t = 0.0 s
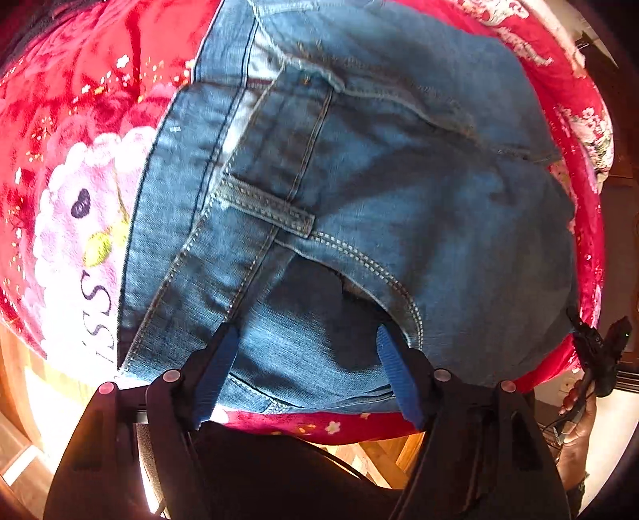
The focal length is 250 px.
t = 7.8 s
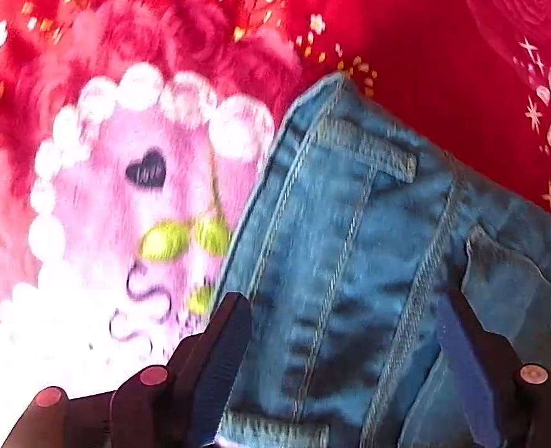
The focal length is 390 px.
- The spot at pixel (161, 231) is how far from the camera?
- The z-distance from the camera to the spot at pixel (161, 231) is 17.1cm.
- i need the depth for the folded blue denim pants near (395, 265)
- The image puts the folded blue denim pants near (395, 265) at a depth of 18.1cm.
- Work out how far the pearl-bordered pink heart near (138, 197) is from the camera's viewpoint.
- The camera sees the pearl-bordered pink heart near (138, 197) at a depth of 16.7cm.
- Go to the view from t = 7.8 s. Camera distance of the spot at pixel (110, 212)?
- The image puts the spot at pixel (110, 212) at a depth of 16.2cm.
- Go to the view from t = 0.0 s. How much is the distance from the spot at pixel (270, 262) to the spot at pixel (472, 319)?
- The 3D distance between the spot at pixel (270, 262) and the spot at pixel (472, 319) comes to 12.8cm.
